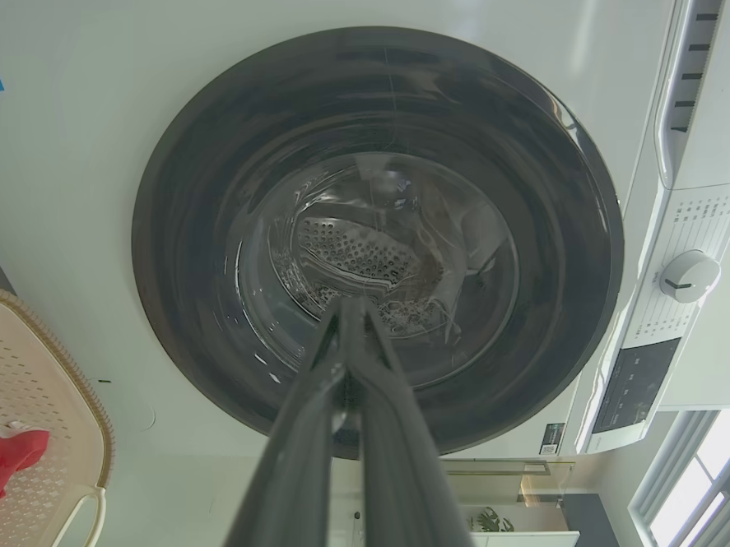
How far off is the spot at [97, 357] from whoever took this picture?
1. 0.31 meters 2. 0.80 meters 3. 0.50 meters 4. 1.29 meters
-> 3
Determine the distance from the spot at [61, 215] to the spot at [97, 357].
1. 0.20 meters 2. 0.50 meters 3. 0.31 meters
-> 1
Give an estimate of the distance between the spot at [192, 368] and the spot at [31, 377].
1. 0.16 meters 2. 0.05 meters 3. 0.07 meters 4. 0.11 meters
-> 1
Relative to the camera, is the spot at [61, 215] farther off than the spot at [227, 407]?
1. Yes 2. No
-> 2
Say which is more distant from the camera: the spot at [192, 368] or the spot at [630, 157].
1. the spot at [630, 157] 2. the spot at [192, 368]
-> 2
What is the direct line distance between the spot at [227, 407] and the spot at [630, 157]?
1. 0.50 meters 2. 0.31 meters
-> 1
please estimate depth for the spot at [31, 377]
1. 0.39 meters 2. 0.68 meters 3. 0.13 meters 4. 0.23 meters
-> 1
